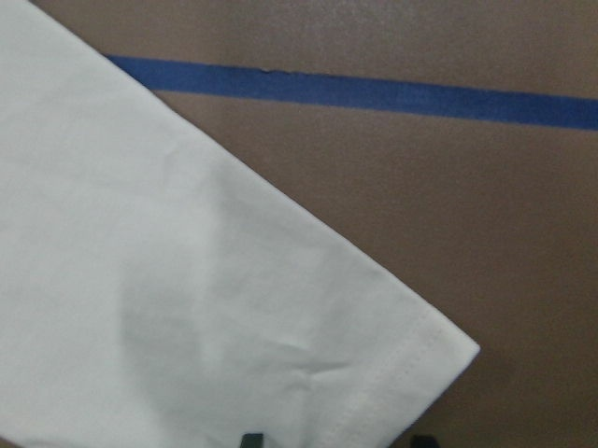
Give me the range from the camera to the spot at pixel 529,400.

5.7 inches

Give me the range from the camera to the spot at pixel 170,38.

5.8 inches

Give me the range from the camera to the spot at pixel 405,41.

5.6 inches

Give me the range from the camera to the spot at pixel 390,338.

5.6 inches

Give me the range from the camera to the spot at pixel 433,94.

5.7 inches

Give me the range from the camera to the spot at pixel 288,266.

5.8 inches

